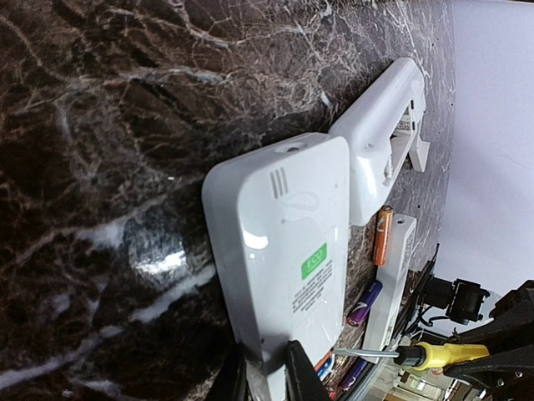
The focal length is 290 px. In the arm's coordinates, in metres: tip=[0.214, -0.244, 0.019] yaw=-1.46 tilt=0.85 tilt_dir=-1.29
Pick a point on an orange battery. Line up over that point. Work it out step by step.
Orange battery: at (385, 223)
Going straight down, the gripper lands at: (243, 339)
Offset right in the image ≈ 0.127 m
Offset up in the image ≈ 0.010 m
Image right, in the arm's axes = (cos(yaw), sin(yaw)) = (cos(-1.46), sin(-1.46)) = (0.111, -0.994)
Image up, in the arm's axes = (-sin(yaw), cos(yaw)) = (0.994, 0.111)
Move = offset right · image right + offset up · image up = 0.127 · (0.111, -0.994) + 0.010 · (0.994, 0.111) = (0.024, -0.125) m
Target = tip + move = (0.214, -0.244) + (0.024, -0.125) = (0.238, -0.369) m
Length of the move = √(0.024² + (-0.125)²) = 0.127 m
Already lined up (within 0.02 m)? 0.127 ≥ 0.02, so no
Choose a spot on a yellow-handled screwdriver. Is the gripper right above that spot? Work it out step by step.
Yellow-handled screwdriver: at (423, 355)
Going straight down, the gripper lands at: (243, 339)
Offset right in the image ≈ 0.090 m
Offset up in the image ≈ -0.054 m
Image right, in the arm's axes = (cos(yaw), sin(yaw)) = (cos(-1.46), sin(-1.46)) = (0.111, -0.994)
Image up, in the arm's axes = (-sin(yaw), cos(yaw)) = (0.994, 0.111)
Move = offset right · image right + offset up · image up = 0.090 · (0.111, -0.994) + (-0.054) · (0.994, 0.111) = (-0.044, -0.095) m
Target = tip + move = (0.214, -0.244) + (-0.044, -0.095) = (0.170, -0.339) m
Length of the move = √((-0.044)² + (-0.095)²) = 0.105 m
Lined up (within 0.02 m)? 0.105 ≥ 0.02, so no
